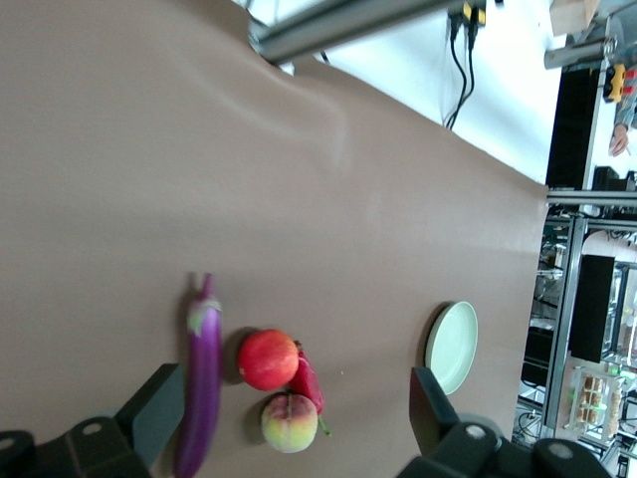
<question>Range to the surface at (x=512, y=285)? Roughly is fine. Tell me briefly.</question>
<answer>That's 123 cm.</answer>
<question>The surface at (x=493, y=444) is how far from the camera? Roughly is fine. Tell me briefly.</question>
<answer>It's roughly 10 cm from the lens.</answer>
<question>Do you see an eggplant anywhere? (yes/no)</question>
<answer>Yes</answer>
